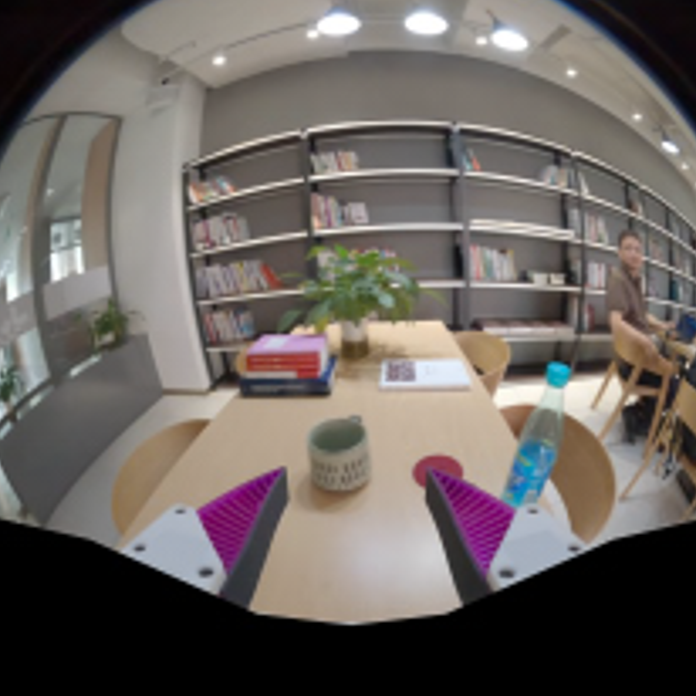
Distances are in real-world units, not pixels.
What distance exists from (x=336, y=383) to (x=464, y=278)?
5.001ft

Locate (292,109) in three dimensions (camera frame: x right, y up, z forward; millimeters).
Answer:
(-491, 2070, 1876)

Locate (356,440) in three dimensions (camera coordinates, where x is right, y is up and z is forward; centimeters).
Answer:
(1.4, -15.5, 47.9)

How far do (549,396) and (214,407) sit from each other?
2399 millimetres

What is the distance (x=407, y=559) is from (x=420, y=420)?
335 mm

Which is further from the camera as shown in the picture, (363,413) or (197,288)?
(197,288)

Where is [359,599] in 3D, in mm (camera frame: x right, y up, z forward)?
(12, -293, 248)

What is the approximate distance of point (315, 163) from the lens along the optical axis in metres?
1.89

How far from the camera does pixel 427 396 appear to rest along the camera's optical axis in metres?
0.70

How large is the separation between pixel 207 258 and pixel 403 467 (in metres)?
2.56

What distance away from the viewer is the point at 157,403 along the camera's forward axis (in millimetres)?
2333

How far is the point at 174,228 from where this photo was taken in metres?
1.95

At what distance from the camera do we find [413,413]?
2.077ft

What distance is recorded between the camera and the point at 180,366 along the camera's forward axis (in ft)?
7.75

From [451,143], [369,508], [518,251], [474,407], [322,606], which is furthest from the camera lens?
[518,251]

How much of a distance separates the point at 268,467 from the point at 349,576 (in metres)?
0.27

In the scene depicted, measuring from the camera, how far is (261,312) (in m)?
2.50

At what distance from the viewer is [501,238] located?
6.692 ft

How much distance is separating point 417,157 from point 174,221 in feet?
6.59

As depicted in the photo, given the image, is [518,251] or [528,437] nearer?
[528,437]

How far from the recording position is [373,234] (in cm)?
217.9

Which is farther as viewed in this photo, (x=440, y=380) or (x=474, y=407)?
(x=440, y=380)

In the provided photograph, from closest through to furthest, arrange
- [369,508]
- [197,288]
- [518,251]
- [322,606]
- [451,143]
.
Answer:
[322,606]
[369,508]
[451,143]
[518,251]
[197,288]
